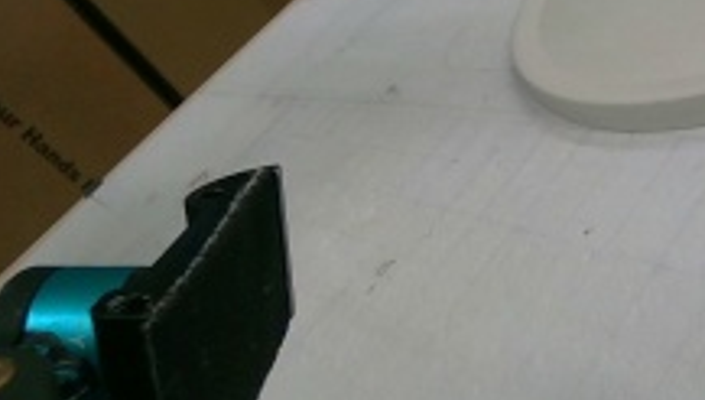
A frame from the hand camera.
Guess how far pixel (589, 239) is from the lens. 205 mm.
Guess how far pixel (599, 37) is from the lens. 261 mm.
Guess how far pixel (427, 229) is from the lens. 266 mm.
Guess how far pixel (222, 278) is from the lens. 84 mm.
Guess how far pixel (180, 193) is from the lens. 476 mm.
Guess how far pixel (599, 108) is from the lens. 232 mm.
